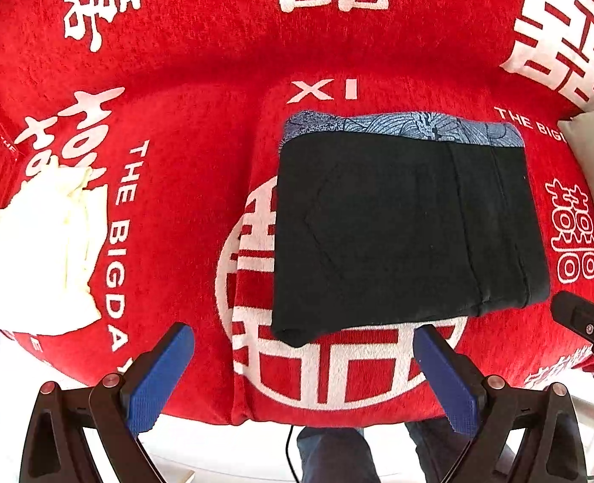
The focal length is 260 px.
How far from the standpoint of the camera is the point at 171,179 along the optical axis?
0.316 meters

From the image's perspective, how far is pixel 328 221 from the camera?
0.205m

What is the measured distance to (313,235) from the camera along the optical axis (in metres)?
0.203

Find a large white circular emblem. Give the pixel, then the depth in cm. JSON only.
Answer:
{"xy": [253, 342], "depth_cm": 27.3}

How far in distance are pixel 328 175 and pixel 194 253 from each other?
184mm

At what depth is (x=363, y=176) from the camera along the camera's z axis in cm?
21.1

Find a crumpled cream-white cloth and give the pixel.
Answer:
(44, 252)

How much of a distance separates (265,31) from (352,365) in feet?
1.440

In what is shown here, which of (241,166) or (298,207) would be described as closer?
(298,207)

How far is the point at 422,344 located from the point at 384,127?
7.63 inches

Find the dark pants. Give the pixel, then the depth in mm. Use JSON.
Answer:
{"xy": [402, 231], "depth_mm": 200}

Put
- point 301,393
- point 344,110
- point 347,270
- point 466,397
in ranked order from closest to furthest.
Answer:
1. point 466,397
2. point 347,270
3. point 301,393
4. point 344,110

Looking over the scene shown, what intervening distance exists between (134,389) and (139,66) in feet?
1.528

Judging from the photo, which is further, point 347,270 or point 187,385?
point 187,385

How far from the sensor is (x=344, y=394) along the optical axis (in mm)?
254

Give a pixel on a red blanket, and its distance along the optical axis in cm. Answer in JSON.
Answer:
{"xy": [197, 137], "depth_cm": 33.8}

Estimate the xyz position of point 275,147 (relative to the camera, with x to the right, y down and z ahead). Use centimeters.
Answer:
(-2.9, -12.6, 33.7)

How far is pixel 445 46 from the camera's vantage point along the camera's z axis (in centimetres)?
26.3

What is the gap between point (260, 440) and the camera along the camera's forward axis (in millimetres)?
727

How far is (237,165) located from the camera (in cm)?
33.7

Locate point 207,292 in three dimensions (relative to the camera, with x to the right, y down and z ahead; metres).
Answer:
(-0.104, 0.059, 0.291)
